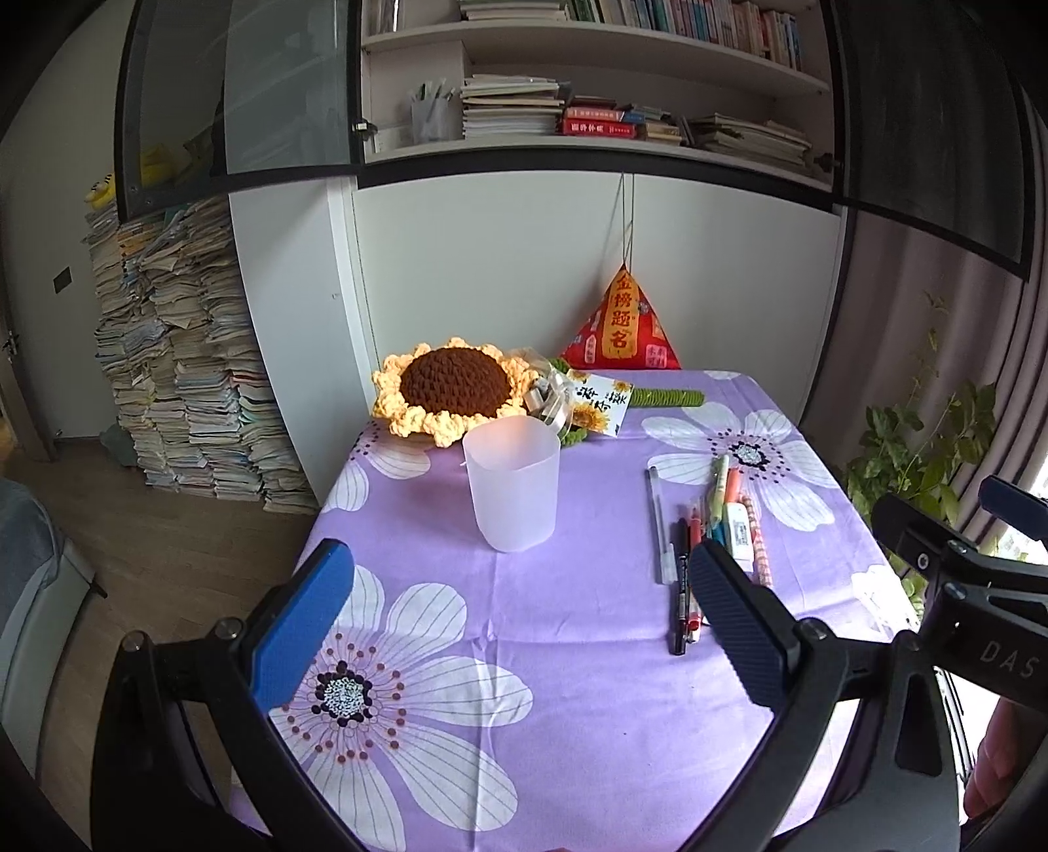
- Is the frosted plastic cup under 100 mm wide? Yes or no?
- Yes
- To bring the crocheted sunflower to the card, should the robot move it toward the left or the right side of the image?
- Right
